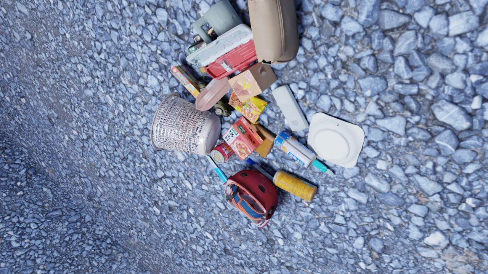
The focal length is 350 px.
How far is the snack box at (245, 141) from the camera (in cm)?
119.3
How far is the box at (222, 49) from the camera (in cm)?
97.9
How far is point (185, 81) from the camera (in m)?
1.20
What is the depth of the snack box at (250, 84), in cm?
103.7
